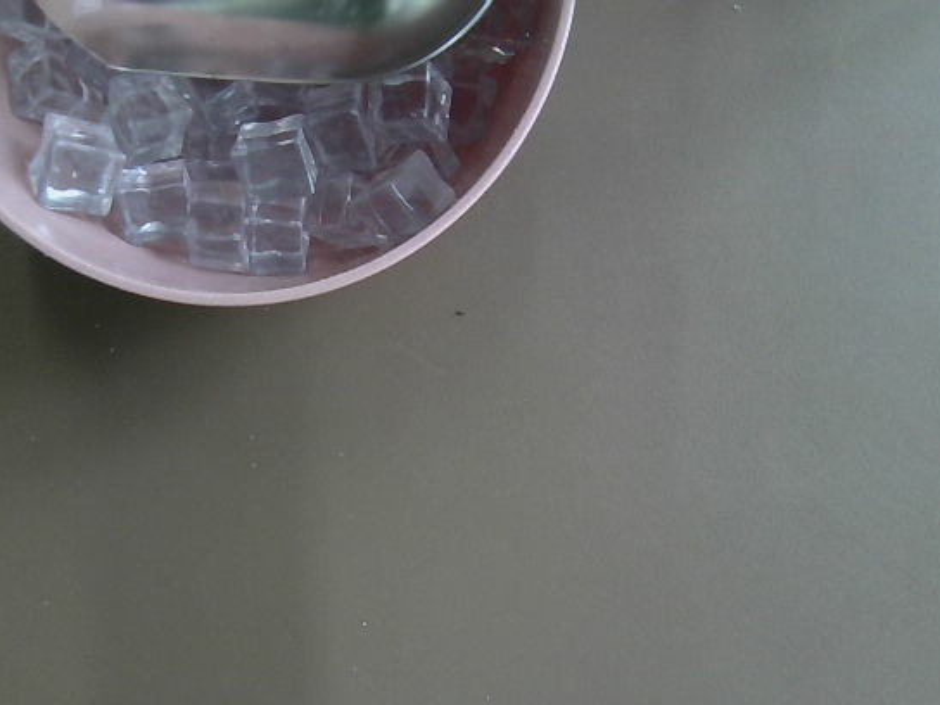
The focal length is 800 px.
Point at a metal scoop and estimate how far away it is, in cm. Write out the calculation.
Pixel: (306, 42)
Edge pixels: (80, 41), (453, 41)
Span in pixels = 453 − 80 = 373 px
Physical span ≈ 11.8 cm
Distance from the camera = focal length × physical span / span in pixels = 800 × 11.8 / 373 = 25.3 cm
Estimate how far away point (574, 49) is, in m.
0.32
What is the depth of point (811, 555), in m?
0.33
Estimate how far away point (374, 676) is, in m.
0.33
